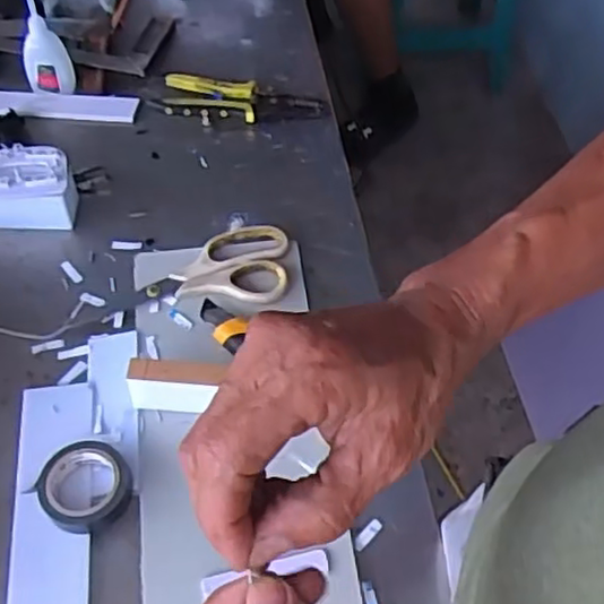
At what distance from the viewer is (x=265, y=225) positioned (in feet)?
2.164

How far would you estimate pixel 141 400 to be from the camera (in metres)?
0.560

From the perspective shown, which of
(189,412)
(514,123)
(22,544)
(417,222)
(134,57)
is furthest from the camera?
(514,123)

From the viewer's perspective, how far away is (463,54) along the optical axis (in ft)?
6.062

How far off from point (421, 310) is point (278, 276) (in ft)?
1.083

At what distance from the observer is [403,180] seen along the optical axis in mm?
1773

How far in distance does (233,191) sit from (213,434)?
46.7 cm

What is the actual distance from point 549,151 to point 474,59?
0.301 m

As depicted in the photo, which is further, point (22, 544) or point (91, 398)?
point (91, 398)

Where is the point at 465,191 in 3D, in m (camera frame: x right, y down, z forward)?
(0.391, -0.264, 1.824)

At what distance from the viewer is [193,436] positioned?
272mm

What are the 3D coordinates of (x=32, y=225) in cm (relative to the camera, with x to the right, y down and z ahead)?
(-23.5, -6.6, 66.6)

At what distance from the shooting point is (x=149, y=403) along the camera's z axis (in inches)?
22.03

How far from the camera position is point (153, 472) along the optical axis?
535mm

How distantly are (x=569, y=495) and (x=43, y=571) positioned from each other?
345 mm

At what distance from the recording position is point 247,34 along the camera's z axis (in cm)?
84.5

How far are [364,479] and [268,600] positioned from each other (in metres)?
0.053

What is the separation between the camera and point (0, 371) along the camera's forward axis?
1.926 ft

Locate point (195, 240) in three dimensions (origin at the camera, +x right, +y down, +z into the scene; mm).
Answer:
(-93, -54, 663)

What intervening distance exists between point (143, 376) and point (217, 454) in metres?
0.293

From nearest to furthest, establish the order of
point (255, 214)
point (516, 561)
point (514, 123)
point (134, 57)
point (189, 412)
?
point (516, 561) → point (189, 412) → point (255, 214) → point (134, 57) → point (514, 123)

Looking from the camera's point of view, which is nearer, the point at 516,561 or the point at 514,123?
the point at 516,561
